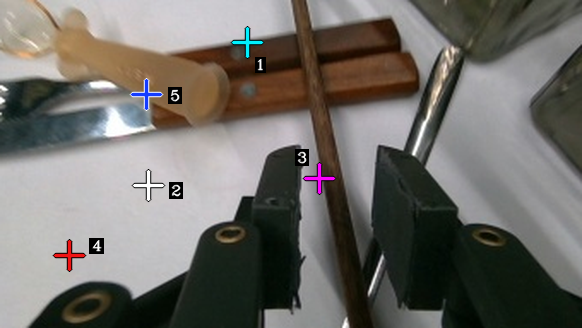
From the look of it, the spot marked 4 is 12.8cm from the camera.
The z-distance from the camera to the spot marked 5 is 12.5cm.
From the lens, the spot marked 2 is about 13.5cm away.
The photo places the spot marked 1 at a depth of 14.2cm.
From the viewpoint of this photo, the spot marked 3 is 12.8cm away.
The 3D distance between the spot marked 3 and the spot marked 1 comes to 6.0cm.
